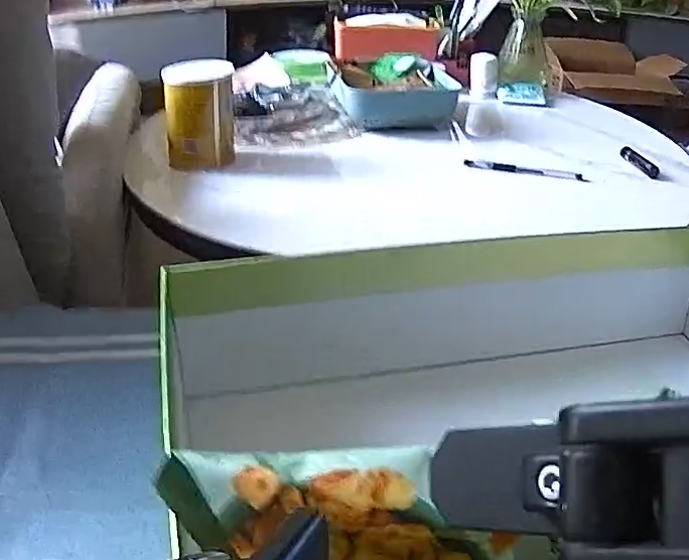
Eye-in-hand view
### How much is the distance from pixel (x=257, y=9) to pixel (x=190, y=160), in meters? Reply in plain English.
A straight line from pixel (x=257, y=9) to pixel (x=190, y=160) would be 1.490 meters long.

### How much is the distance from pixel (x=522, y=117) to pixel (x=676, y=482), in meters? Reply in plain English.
A straight line from pixel (x=522, y=117) to pixel (x=676, y=482) would be 1.073 meters long.

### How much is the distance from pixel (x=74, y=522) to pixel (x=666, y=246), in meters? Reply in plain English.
A straight line from pixel (x=74, y=522) to pixel (x=666, y=246) would be 0.305 meters long.

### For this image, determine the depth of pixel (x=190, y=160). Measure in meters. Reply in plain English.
In camera coordinates, pixel (x=190, y=160) has a depth of 0.879 meters.

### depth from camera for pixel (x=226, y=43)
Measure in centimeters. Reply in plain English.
Pixel (x=226, y=43) is at a depth of 221.1 centimeters.

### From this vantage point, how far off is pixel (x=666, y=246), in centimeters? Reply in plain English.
The distance from the camera to pixel (x=666, y=246) is 35.9 centimeters.

